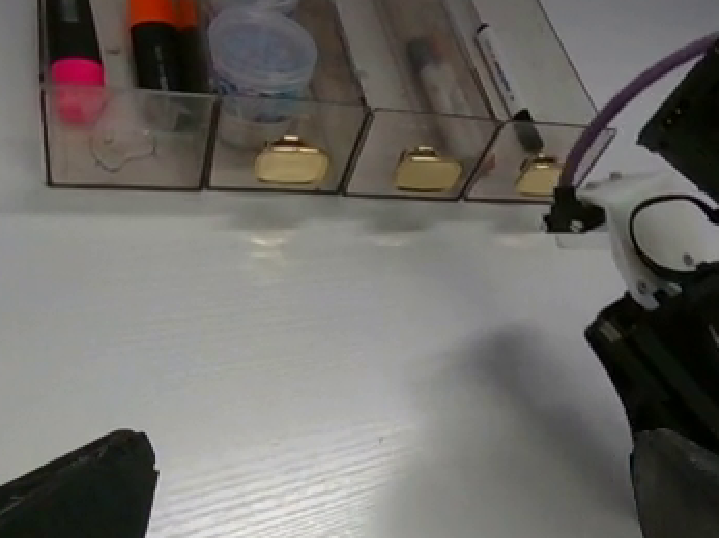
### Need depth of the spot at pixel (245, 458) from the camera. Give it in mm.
361 millimetres

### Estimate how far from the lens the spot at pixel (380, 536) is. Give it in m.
0.353 metres

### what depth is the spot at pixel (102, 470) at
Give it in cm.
13.0 centimetres

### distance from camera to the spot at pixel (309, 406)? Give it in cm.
38.6 centimetres

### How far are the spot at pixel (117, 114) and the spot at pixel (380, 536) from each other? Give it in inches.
9.1 inches

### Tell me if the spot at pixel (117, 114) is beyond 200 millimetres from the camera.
yes

